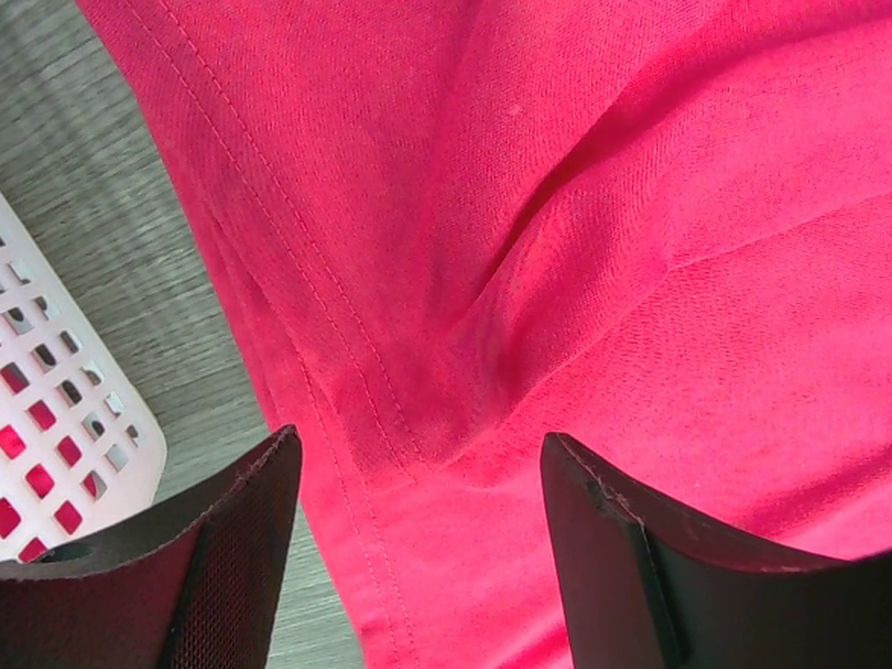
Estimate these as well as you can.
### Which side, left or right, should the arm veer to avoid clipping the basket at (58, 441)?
right

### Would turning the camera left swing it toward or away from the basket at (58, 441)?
toward

